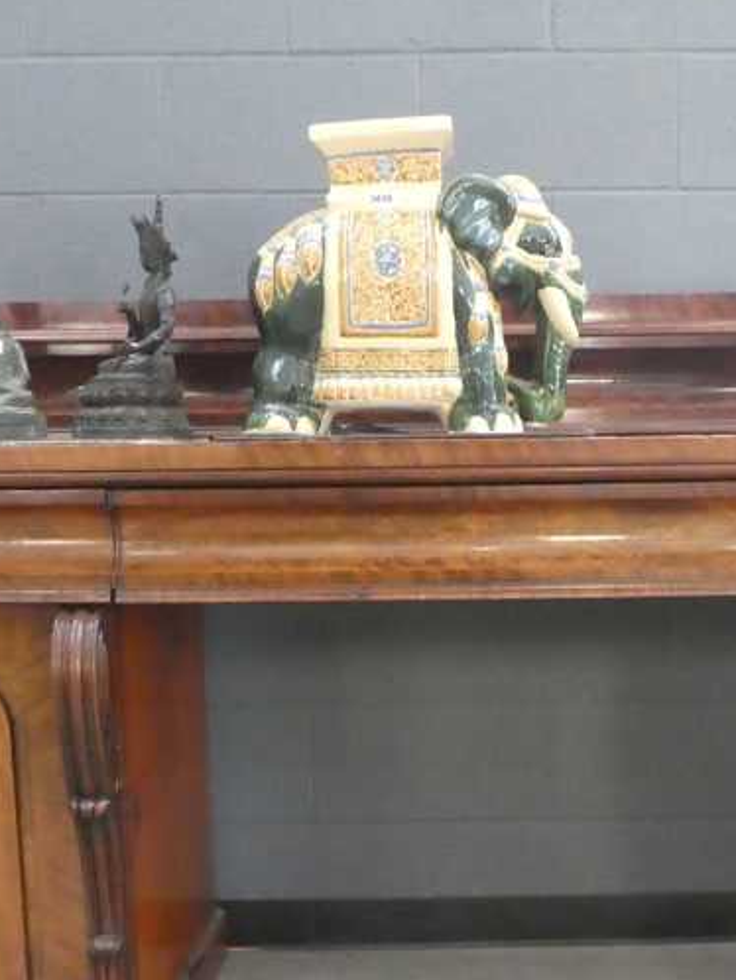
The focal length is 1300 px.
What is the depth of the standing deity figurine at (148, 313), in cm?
197.9
